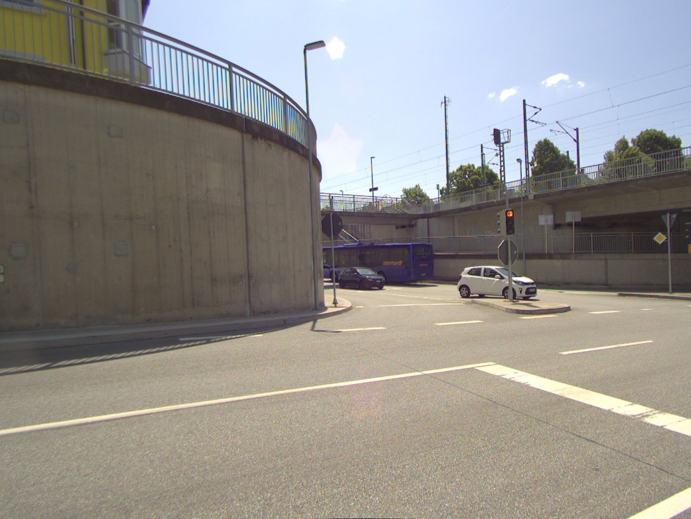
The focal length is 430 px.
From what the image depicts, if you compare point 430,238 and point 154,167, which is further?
point 430,238

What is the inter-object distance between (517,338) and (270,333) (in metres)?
4.78

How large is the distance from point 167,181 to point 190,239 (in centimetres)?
131

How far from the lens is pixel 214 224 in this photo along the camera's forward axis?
10315 mm

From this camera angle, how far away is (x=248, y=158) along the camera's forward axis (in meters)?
11.3

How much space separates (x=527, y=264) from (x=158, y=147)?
25.7m

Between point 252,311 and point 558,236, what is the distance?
26083 mm

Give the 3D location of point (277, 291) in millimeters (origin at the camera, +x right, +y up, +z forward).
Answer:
(-1928, -879, 12231)

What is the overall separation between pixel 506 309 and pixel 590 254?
18.0 metres

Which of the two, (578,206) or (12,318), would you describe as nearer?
(12,318)

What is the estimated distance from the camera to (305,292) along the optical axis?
14041 mm

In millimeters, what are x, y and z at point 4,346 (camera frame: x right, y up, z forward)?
(-5199, -1275, 6785)

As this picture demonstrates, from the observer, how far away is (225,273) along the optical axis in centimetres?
1052

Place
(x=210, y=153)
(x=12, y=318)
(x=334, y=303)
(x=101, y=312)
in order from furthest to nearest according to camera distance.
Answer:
(x=334, y=303)
(x=210, y=153)
(x=101, y=312)
(x=12, y=318)

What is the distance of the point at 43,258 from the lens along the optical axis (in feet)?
26.2

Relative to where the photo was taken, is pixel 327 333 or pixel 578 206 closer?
pixel 327 333

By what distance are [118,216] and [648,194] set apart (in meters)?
28.9

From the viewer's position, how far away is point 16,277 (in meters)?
7.80

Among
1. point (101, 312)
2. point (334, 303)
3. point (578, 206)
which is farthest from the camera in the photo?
point (578, 206)

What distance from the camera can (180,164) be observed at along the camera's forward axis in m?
9.68

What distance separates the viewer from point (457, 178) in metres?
72.6

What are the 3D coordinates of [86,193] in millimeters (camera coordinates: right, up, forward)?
(-4932, 1200, 8401)

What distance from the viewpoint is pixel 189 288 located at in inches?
384
